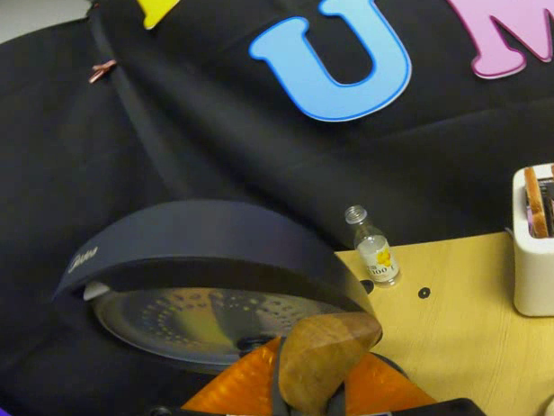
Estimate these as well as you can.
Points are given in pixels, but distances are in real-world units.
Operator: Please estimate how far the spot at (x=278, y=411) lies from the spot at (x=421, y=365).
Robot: roughly 38.2 centimeters
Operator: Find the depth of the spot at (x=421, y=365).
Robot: roughly 33.0 centimeters
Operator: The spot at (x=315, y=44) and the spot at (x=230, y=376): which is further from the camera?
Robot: the spot at (x=315, y=44)
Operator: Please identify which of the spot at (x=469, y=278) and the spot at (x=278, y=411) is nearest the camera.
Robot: the spot at (x=278, y=411)
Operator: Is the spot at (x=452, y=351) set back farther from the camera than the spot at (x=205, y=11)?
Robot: no
